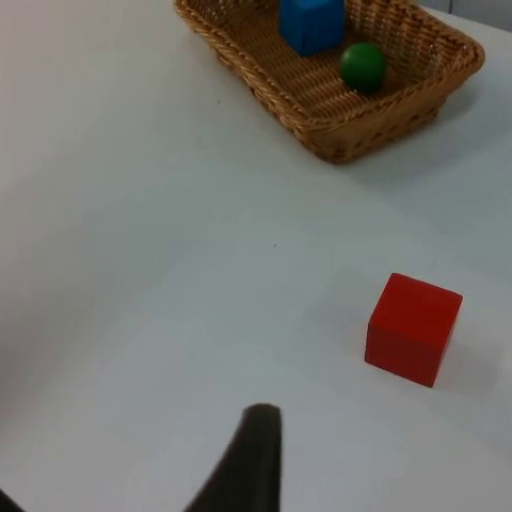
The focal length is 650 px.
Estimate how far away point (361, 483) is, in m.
0.403
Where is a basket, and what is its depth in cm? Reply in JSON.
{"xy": [340, 123], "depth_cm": 53.1}
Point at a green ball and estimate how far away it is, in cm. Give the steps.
Location: (362, 61)
Edges: (341, 61), (384, 72)
Apparent size = √((384 - 341)² + (72 - 61)²) = 44 px
True size ≈ 4.2 cm
Distance = focal length × true size / apparent size = 650 × 4.2 / 44 = 62.0 cm
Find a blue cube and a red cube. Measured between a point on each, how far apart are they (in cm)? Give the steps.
Blue cube: at (309, 24), depth ≈ 65.2 cm
Red cube: at (412, 322), depth ≈ 41.8 cm
Offset in the image plane ≈ 28.5 cm
Depth offset = 65.2 - 41.8 = 23.4 cm
Distance = √(offset in the image plane² + depth offset²) = √(28.5² + 23.4²) = 36.9 cm
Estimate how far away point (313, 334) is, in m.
0.476
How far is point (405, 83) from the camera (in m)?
0.647
